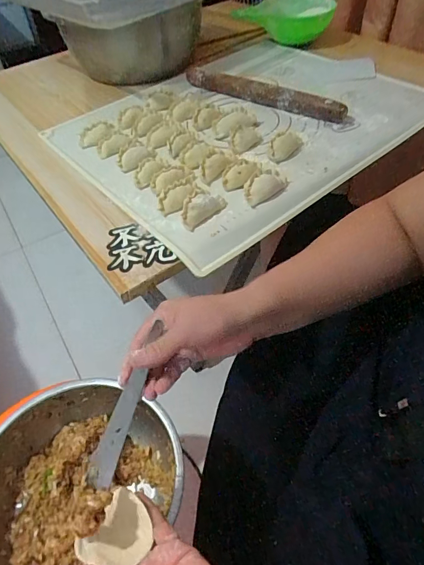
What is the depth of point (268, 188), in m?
0.445
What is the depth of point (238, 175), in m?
0.463
